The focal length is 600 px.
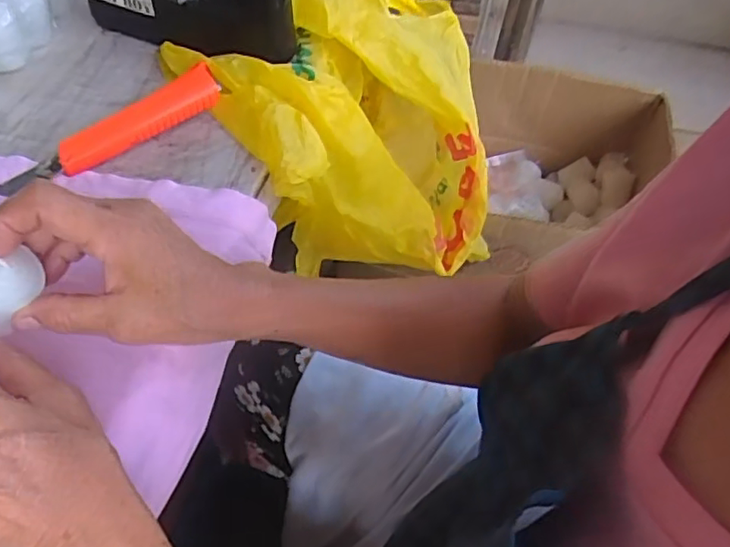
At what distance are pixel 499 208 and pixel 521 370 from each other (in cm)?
59.9

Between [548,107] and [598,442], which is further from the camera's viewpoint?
[548,107]

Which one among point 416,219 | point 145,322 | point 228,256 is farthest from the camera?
point 416,219

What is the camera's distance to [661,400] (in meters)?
0.21

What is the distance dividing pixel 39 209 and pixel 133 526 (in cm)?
14.4

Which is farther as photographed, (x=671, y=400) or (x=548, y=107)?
(x=548, y=107)

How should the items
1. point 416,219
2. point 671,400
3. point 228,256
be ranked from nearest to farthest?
point 671,400
point 228,256
point 416,219

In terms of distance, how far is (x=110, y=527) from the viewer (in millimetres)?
238

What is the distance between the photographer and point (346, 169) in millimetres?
475

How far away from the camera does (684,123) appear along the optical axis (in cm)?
120.3

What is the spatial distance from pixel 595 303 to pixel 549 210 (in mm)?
606

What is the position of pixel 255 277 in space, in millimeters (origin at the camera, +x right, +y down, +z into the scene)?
(-60, 2, 321)

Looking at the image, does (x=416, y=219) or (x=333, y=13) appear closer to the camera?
(x=333, y=13)

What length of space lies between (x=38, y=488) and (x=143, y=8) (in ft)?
1.24

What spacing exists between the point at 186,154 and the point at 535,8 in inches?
27.14

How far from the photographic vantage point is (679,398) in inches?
8.02

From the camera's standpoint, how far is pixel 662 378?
21.2 cm

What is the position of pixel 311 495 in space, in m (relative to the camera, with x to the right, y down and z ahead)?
(-0.046, 0.183, 0.491)

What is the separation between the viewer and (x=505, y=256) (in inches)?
26.89

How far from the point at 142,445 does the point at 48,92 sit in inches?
11.73

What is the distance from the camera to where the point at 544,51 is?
1.28 metres

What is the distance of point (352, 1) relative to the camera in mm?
493

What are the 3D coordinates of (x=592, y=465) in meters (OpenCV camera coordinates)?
(0.080, 0.068, 0.219)
